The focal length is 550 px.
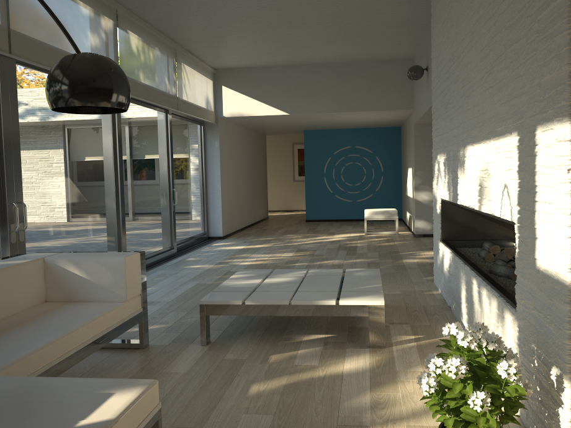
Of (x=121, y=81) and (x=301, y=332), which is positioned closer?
(x=121, y=81)

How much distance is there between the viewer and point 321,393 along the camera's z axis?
2.83 metres

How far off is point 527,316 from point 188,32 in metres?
6.17

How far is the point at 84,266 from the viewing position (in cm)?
342

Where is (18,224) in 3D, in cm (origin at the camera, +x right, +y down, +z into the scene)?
(-203, 8, 423)

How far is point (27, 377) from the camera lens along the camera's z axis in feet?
7.06

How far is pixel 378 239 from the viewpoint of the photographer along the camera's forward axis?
9317mm

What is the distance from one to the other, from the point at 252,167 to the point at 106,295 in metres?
9.48

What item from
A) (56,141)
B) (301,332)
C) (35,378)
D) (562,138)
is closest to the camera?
(562,138)

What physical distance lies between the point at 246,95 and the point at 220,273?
430 cm

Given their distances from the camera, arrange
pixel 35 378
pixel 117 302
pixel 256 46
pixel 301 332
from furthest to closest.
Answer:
pixel 256 46 → pixel 301 332 → pixel 117 302 → pixel 35 378

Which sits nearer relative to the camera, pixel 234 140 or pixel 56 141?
pixel 56 141

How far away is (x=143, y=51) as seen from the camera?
6705 millimetres

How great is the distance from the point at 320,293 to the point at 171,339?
109cm

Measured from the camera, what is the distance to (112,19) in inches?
231

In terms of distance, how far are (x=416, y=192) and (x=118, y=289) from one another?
692 centimetres

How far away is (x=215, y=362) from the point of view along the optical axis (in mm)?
3363

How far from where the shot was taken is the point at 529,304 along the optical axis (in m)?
2.28

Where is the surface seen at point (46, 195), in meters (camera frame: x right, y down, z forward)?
(-2.05, -0.16, 4.76)

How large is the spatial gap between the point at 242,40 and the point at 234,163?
357 centimetres

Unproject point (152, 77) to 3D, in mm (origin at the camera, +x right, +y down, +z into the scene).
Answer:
(-1678, -1726, 6988)

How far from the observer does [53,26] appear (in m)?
4.77

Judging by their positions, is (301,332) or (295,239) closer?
(301,332)
